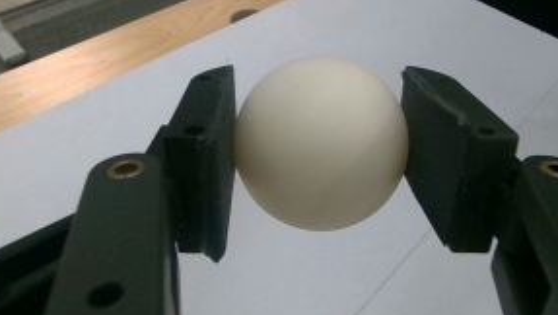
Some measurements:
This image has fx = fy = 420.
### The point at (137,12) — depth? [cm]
172.9 cm.

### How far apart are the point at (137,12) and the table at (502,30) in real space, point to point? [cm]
155.7 cm.

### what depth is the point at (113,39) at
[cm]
48.1 cm.

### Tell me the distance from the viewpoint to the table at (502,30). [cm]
51.0 cm.

